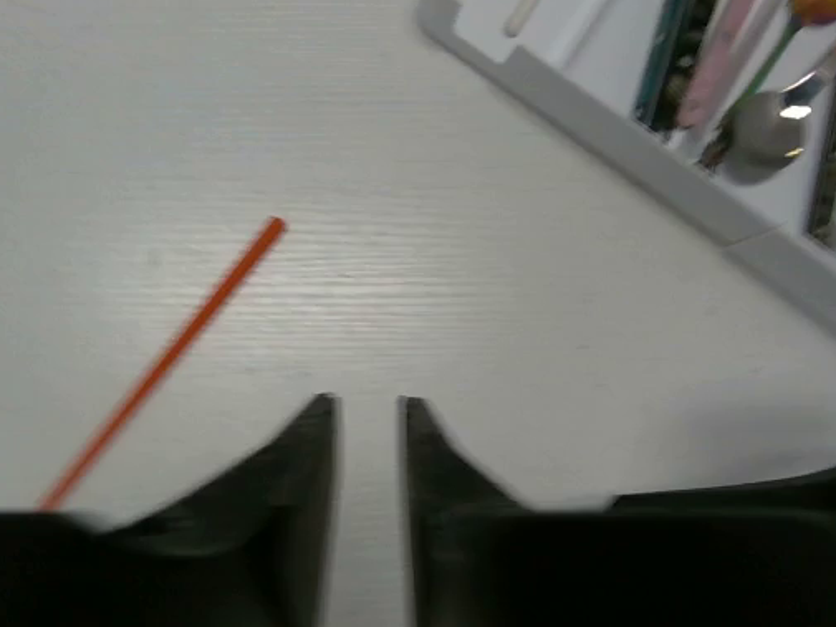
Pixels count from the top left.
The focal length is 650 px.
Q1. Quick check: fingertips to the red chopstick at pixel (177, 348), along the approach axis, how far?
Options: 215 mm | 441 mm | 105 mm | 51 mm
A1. 105 mm

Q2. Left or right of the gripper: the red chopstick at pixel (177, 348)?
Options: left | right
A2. left

